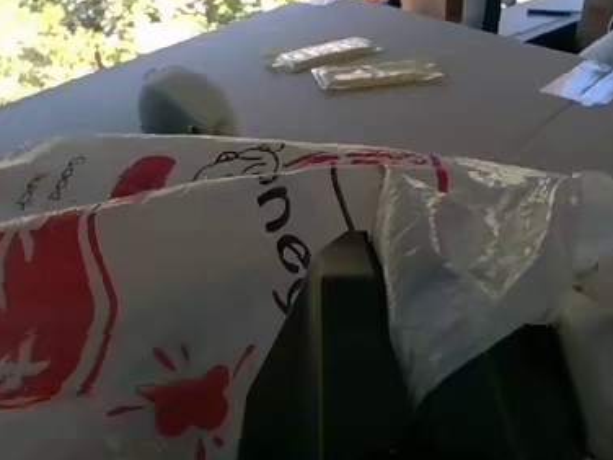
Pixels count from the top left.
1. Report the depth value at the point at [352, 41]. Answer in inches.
28.5
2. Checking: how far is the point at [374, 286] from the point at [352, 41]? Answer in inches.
27.2
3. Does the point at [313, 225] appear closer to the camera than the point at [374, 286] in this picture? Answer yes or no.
No.
